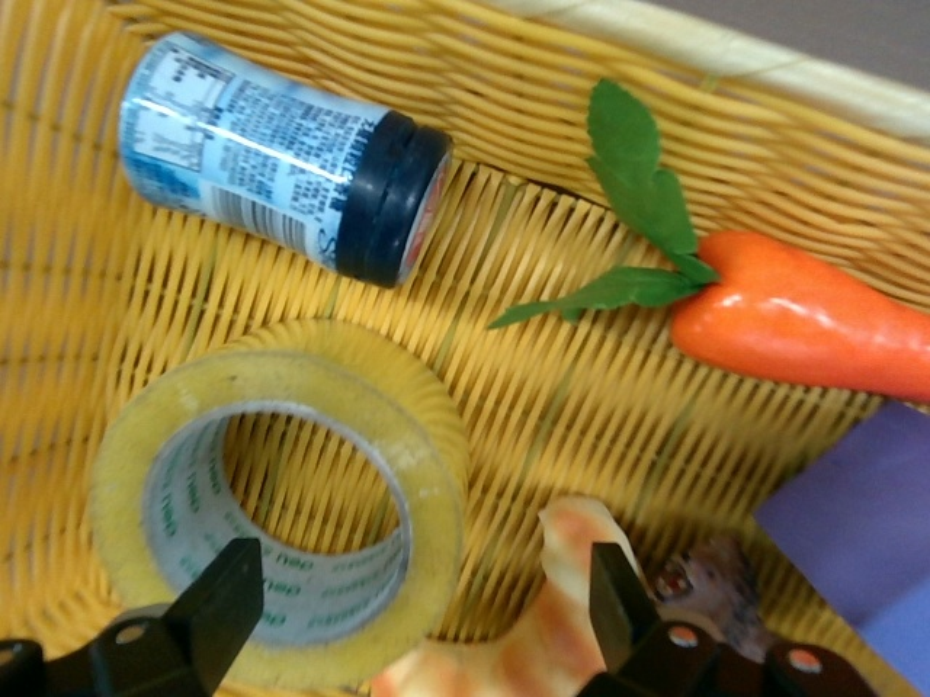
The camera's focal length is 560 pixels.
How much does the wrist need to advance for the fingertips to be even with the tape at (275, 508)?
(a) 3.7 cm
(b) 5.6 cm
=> (b) 5.6 cm
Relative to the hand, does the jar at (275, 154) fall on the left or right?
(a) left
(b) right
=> (a) left
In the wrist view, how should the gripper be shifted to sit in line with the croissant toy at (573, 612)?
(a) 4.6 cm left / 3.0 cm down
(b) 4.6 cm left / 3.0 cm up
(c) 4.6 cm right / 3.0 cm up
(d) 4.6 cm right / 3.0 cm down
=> (d) 4.6 cm right / 3.0 cm down
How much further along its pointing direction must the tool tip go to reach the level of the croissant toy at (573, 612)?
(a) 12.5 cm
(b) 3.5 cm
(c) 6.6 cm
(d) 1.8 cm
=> (d) 1.8 cm
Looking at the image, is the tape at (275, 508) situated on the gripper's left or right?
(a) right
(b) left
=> (b) left
